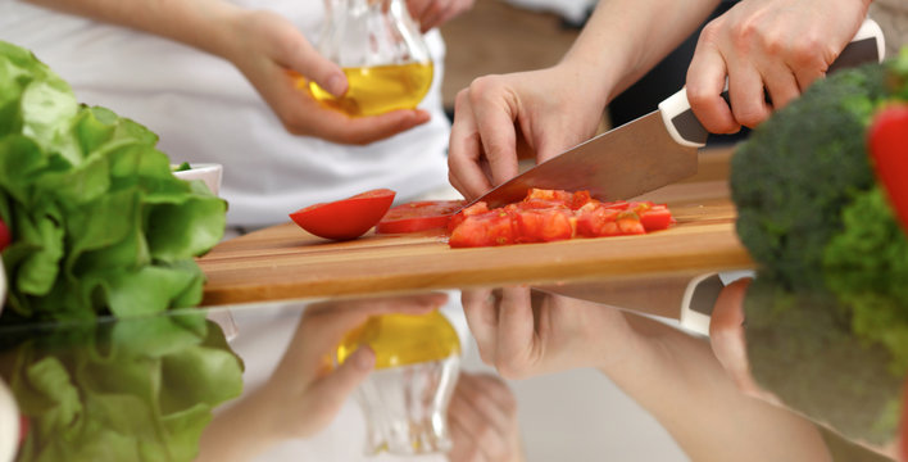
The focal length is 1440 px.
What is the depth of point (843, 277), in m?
0.66
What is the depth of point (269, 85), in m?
1.12
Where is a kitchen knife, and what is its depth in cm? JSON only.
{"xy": [647, 145], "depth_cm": 92.7}
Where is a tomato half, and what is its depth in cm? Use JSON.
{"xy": [345, 214], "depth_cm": 93.8}
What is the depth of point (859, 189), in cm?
64.9
